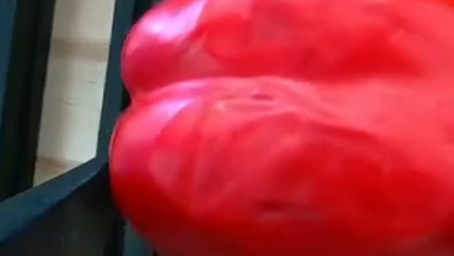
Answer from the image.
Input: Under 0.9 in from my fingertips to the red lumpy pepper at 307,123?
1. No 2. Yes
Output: 1
